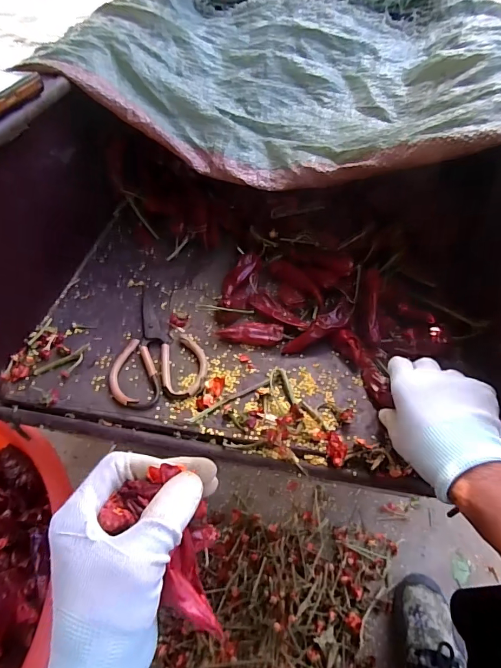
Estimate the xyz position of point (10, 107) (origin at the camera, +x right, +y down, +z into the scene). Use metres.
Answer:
(-0.248, -0.233, 0.423)

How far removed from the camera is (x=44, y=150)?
50.3cm

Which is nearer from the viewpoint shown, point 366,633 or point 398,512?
point 366,633

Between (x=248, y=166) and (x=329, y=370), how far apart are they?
282mm

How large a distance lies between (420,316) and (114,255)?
44.6 centimetres

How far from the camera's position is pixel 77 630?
0.21 metres

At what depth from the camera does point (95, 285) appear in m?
0.59

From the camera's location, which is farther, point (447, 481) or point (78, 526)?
point (447, 481)

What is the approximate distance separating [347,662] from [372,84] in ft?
2.77

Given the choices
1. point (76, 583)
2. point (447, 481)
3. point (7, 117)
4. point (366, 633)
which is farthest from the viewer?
point (366, 633)

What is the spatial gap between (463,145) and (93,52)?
19.25 inches

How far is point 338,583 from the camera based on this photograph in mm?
679

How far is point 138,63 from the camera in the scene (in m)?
0.56

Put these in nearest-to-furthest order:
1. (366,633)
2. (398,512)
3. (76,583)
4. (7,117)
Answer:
1. (76,583)
2. (7,117)
3. (366,633)
4. (398,512)

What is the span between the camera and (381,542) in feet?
2.42

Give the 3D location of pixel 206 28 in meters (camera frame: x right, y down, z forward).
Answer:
(-0.071, -0.500, 0.670)

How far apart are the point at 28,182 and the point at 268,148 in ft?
0.99

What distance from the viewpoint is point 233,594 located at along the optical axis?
65.9cm

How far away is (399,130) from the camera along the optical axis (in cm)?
45.7

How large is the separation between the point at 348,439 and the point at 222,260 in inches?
12.64

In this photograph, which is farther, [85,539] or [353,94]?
[353,94]

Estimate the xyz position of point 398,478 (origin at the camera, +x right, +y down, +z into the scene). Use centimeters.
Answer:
(14.3, 14.0, 39.5)

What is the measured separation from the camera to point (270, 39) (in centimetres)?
62.5
